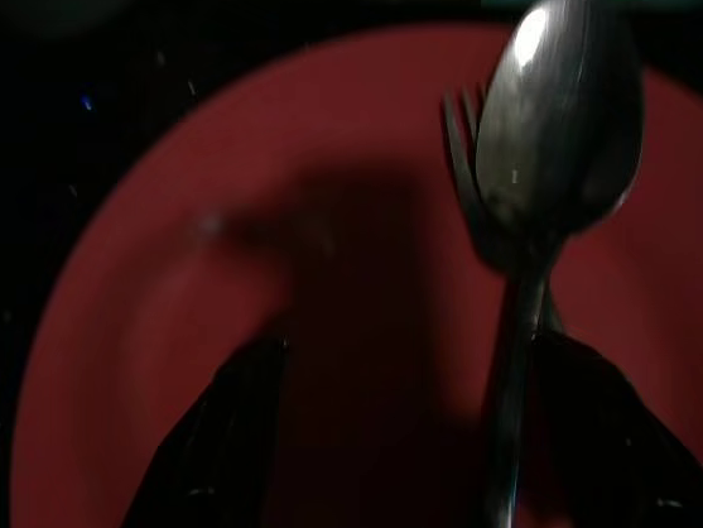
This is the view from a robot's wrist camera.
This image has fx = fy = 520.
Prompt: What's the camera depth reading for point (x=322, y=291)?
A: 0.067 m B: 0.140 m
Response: B

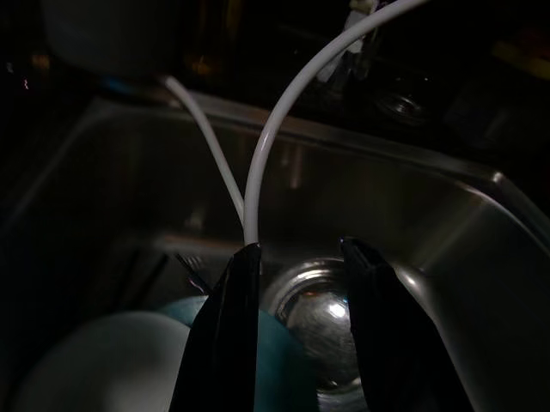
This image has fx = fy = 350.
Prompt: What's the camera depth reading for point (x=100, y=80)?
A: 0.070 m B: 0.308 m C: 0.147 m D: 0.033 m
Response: B

